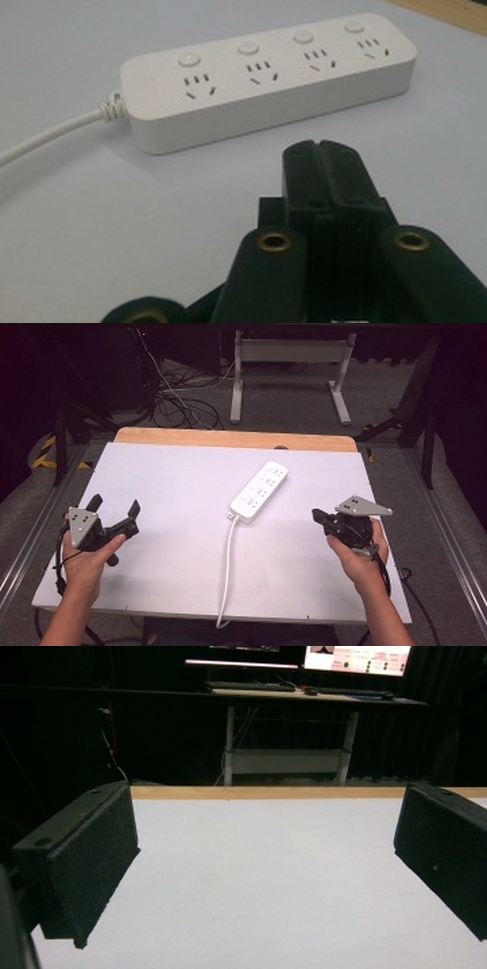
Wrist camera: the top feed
Input: What is the distance between the camera and the power strip at 270,81?
(A) 26.7cm (B) 58.0cm
Output: (A) 26.7cm
Input: Longest visible extent of the power strip at 270,81?
(A) 9.5cm (B) 93.6cm (C) 43.6cm (D) 20.3cm
Output: (D) 20.3cm
